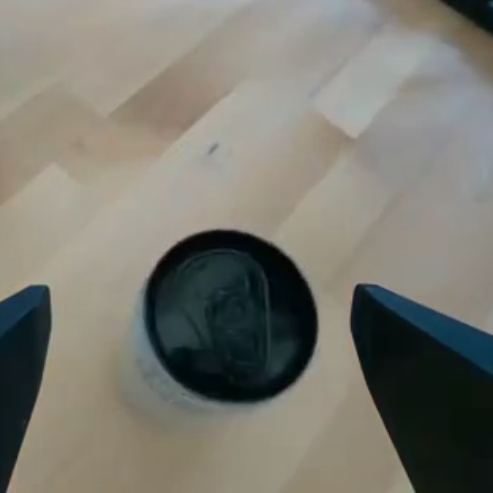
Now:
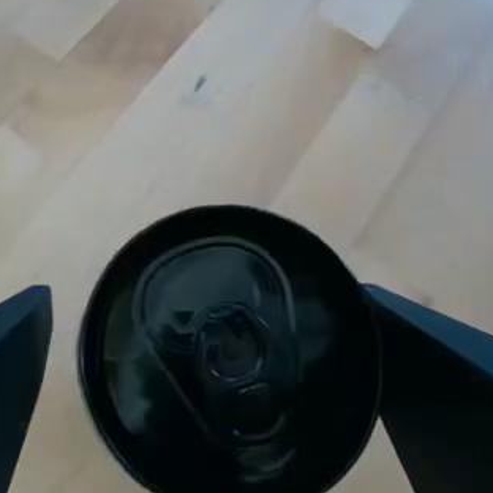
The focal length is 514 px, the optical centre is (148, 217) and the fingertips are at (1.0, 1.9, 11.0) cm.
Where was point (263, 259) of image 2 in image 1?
[257, 271]
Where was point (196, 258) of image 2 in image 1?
[216, 254]
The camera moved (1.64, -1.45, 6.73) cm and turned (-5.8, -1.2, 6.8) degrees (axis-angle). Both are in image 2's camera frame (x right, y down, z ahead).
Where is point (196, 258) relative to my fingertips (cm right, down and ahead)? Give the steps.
Match in image 1: (216, 254)
Lens distortion: small
Corrected for the turn = (216, 254) rotated by (5.8, 1.2, -6.8) degrees = (228, 193)
Parallax in y = 193 - 258 = -65 px
Pixels from centre = 193 - 217 = -24 px
Depth = (focal length × move down - pixels from centre × move ahead) / parallax = (514 × (-1.45) - (-24) × 6.73) / (-65) = (-745.3 - (-161.52)) / (-65) = -583.78 / (-65) = 9.0 cm
Right of the camera = (x - centre x) × depth / focal length = (196 - 148) × 9.0 / 514 = 0.8 cm
Down from the camera = (y - centre y) × depth / focal length = (258 - 217) × 9.0 / 514 = 0.7 cm
From the fingertips = (right, down, depth) - fingertips = (0.8, 0.7, 9.0) - (1.0, 1.9, 11.0) = (-0.2, -1.2, -2.0) cm
Between the fingers? maybe
